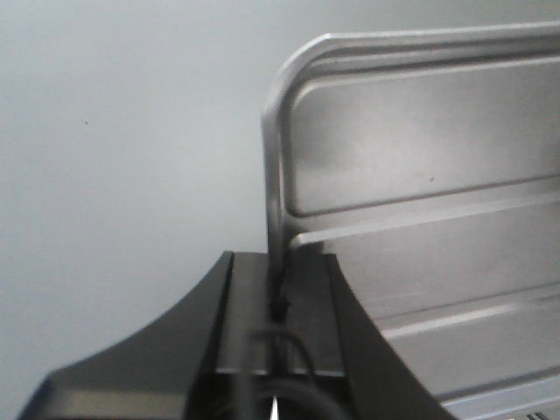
farther from camera: the point at (554, 192) or the point at (515, 405)?
Looks like the point at (515, 405).

For this image, is the camera closer to the point at (326, 391) or not, when compared with the point at (416, 294)?
Yes

Which one is deeper in the image, the point at (497, 70) or the point at (363, 367)?
I think the point at (497, 70).

The point at (554, 192) from the point at (363, 367), distance?
Roughly 11.2cm in a straight line.

Checking: how far is the point at (393, 146) from my camera right now?
Maybe 12.5cm.

